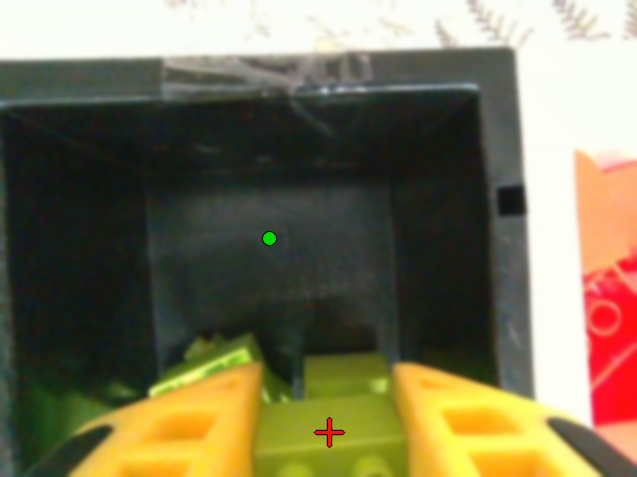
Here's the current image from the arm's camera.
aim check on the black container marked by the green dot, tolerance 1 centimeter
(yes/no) No
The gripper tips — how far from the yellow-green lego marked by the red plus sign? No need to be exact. About 2 centimeters
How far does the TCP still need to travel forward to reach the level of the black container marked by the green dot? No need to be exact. About 7 centimeters
